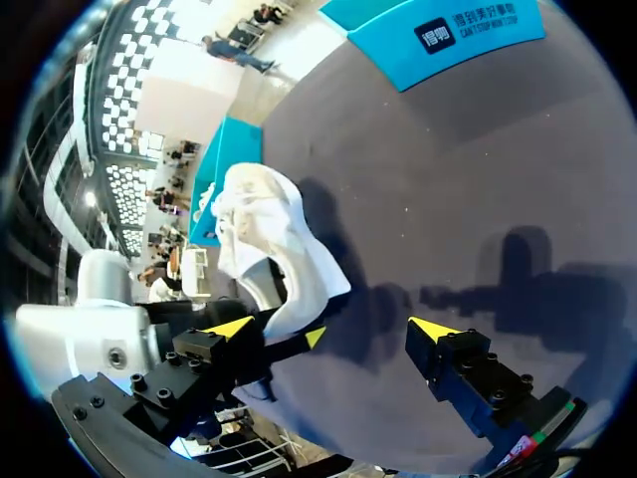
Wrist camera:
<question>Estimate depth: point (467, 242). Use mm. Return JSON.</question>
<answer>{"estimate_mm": 205}</answer>
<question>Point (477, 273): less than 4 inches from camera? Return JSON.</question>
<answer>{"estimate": false}</answer>
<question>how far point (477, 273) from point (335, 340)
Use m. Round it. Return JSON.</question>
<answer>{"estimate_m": 0.24}</answer>
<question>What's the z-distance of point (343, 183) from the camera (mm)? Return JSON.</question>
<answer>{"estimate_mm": 338}</answer>
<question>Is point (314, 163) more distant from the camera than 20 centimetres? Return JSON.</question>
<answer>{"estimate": true}</answer>
